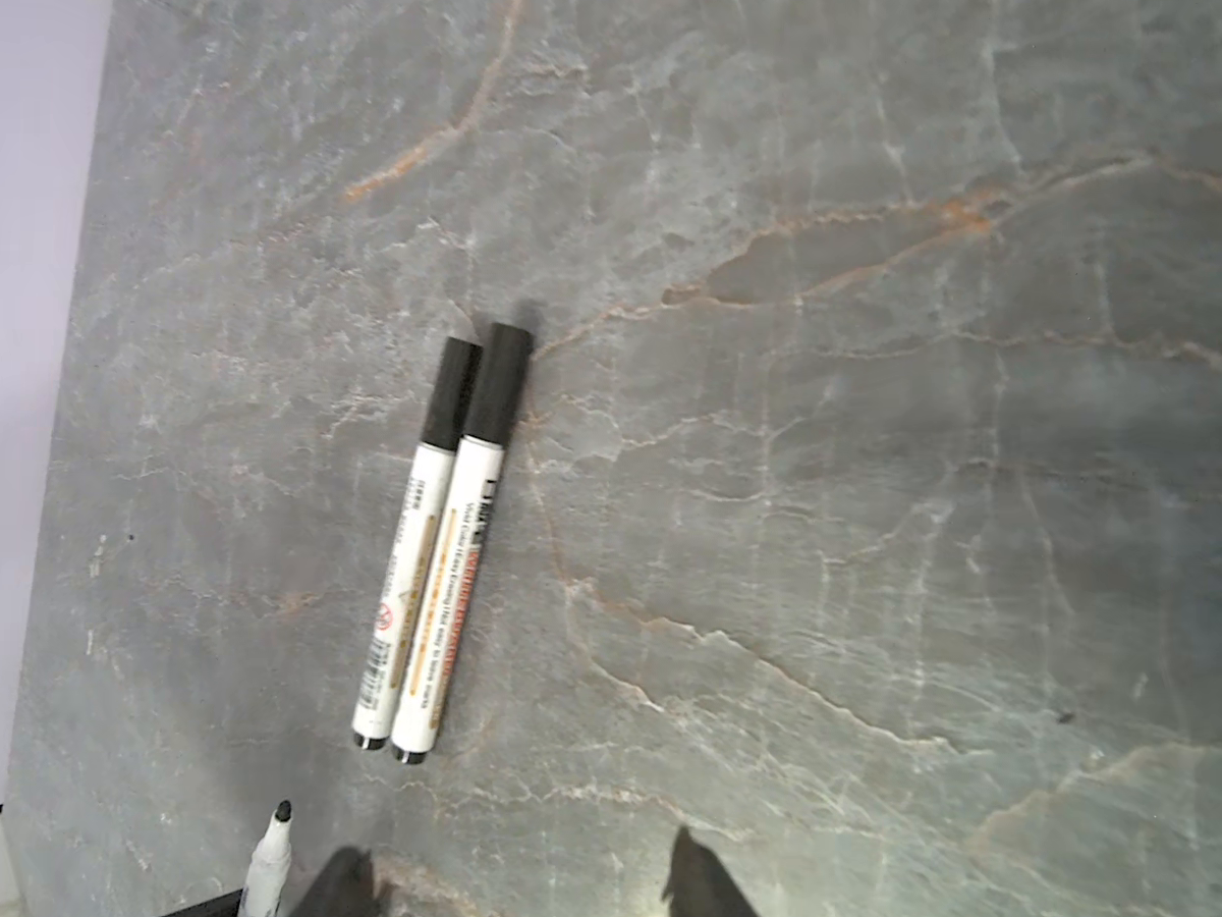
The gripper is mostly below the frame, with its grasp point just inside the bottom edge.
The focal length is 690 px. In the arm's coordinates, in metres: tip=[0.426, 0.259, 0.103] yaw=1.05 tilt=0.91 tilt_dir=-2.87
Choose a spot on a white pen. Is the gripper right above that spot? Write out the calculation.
White pen: pixel (431, 472)
Spot straight below the gripper: (768, 764)
Error right in the picture ≈ -0.105 m
Error up in the picture ≈ 0.074 m
Picture right, in the arm's axes = (cos(yaw), sin(yaw)) = (cos(1.05), sin(1.05)) = (0.498, 0.867)
Picture up, in the arm's axes = (-sin(yaw), cos(yaw)) = (-0.867, 0.498)
Move = error right × picture right + error up × picture up = -0.105 × (0.498, 0.867) + 0.074 × (-0.867, 0.498) = (-0.116, -0.054) m
Target = tip + move = (0.426, 0.259) + (-0.116, -0.054) = (0.310, 0.205) m
Distance to move = √((-0.116)² + (-0.054)²) = 0.128 m
Lined up (within 0.02 m)? 0.128 ≥ 0.02, so no
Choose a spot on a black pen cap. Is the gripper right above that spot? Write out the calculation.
Black pen cap: pixel (505, 361)
Spot straight below the gripper: (768, 764)
Error right in the picture ≈ -0.073 m
Error up in the picture ≈ 0.102 m
Picture right, in the arm's axes = (cos(yaw), sin(yaw)) = (cos(1.05), sin(1.05)) = (0.498, 0.867)
Picture up, in the arm's axes = (-sin(yaw), cos(yaw)) = (-0.867, 0.498)
Move = error right × picture right + error up × picture up = -0.073 × (0.498, 0.867) + 0.102 × (-0.867, 0.498) = (-0.125, -0.012) m
Target = tip + move = (0.426, 0.259) + (-0.125, -0.012) = (0.301, 0.247) m
Distance to move = √((-0.125)² + (-0.012)²) = 0.126 m
Lined up (within 0.02 m)? 0.126 ≥ 0.02, so no
